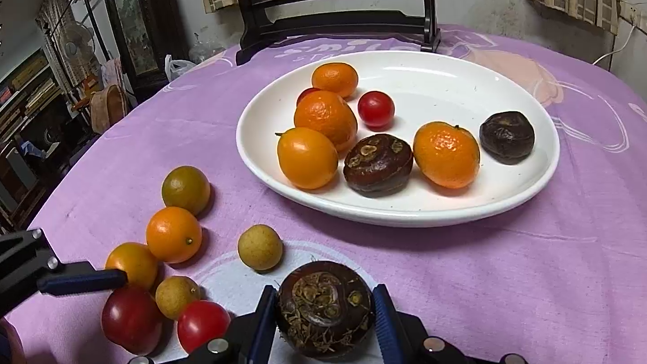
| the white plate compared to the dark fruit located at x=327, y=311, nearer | dark fruit |
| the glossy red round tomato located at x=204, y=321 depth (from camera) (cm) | 11.4 |
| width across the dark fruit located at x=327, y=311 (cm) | 3.8 |
